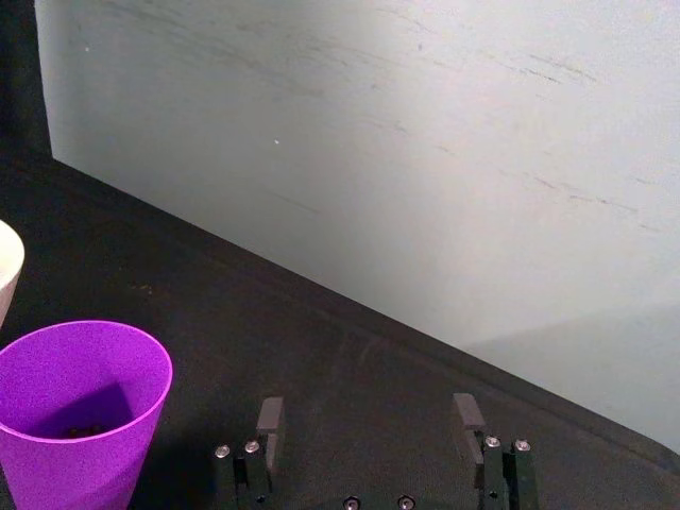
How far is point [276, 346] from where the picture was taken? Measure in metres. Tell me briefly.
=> It's about 0.333 m away.
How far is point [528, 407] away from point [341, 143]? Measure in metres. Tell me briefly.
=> approx 0.473 m
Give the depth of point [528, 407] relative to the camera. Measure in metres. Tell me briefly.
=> 0.362 m.
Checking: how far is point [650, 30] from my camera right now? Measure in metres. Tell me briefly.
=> About 0.505 m from the camera.
